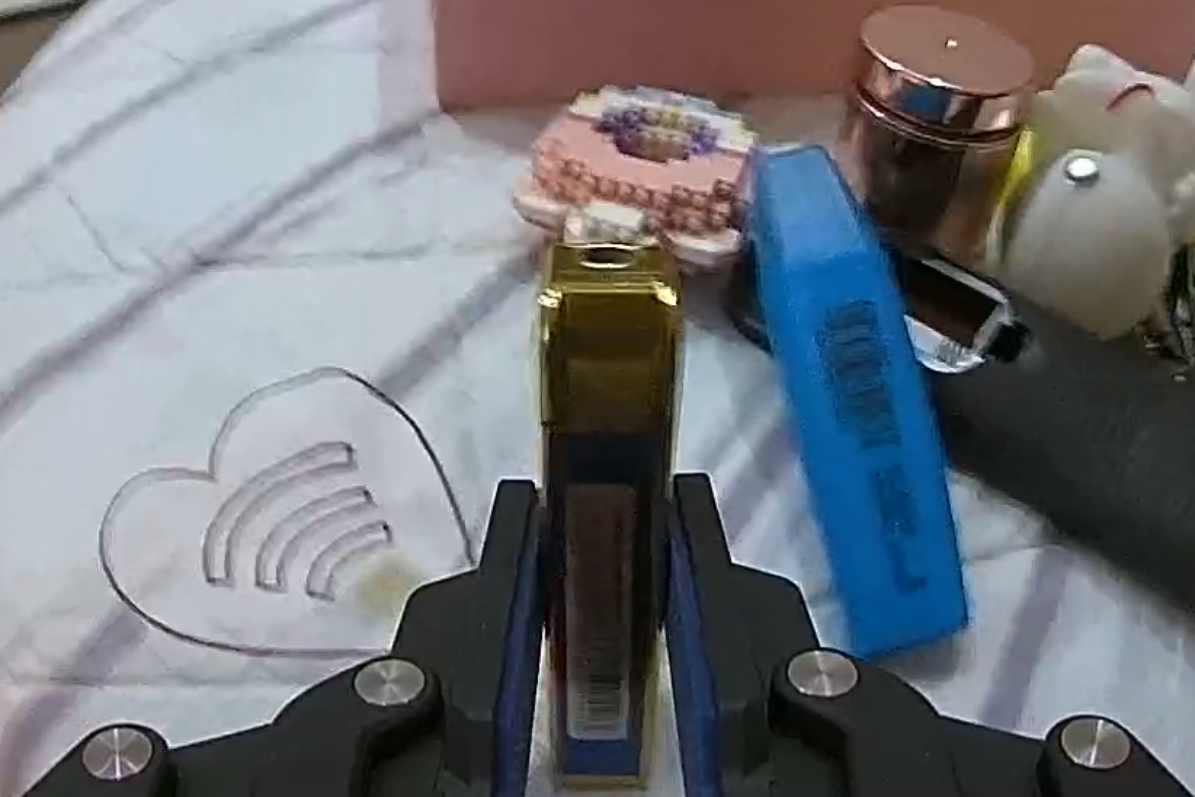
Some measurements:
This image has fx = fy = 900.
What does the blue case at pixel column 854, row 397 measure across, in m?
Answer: 0.025
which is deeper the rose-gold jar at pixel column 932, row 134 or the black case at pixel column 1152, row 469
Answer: rose-gold jar
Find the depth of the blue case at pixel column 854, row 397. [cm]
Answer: 15.1
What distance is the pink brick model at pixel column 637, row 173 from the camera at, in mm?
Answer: 191
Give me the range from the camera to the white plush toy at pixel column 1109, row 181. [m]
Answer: 0.174
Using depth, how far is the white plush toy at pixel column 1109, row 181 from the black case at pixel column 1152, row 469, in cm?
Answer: 6.6
